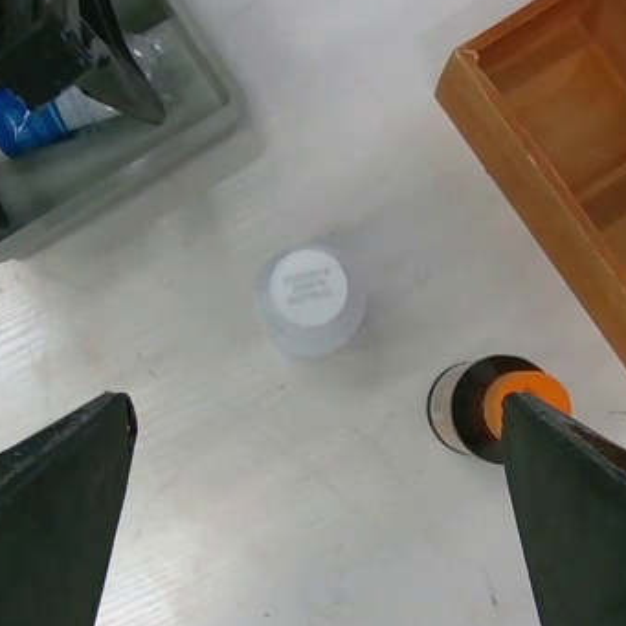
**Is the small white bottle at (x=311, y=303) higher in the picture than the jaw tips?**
Yes.

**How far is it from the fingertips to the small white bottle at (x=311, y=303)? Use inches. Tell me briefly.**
Measured from the fingertips, the small white bottle at (x=311, y=303) is 4.3 inches away.

